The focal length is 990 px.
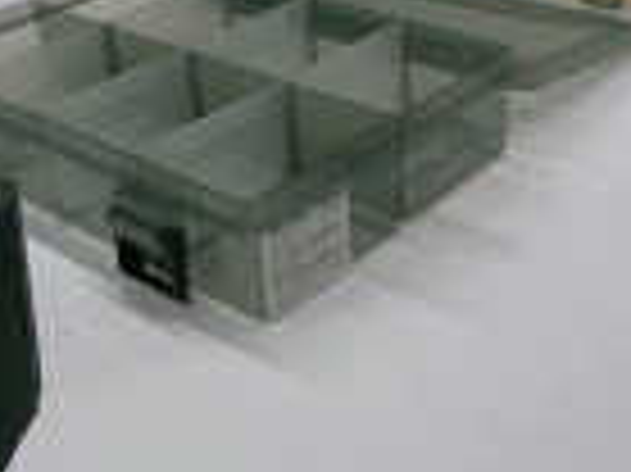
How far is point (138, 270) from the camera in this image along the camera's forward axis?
0.972ft

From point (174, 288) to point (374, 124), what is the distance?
0.077 metres

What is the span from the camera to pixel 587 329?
268 mm

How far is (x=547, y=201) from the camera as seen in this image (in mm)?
323

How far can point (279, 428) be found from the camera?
24.6 cm

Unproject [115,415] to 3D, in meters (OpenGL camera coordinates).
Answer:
(-0.049, -0.044, -0.255)

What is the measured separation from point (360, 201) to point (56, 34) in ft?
0.590

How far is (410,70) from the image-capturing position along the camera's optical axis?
1.202ft

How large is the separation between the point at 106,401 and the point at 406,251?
0.100 metres

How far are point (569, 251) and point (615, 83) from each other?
0.128 metres

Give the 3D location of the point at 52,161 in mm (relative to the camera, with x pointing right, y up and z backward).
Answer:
(-81, 24, -315)

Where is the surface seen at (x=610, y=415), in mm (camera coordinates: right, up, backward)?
(73, -44, -239)

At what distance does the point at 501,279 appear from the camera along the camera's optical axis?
29.0 cm

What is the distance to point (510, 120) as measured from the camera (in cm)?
37.5

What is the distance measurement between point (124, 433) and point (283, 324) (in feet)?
0.177

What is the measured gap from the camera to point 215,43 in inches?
14.03

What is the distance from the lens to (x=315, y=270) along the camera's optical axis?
0.937 feet
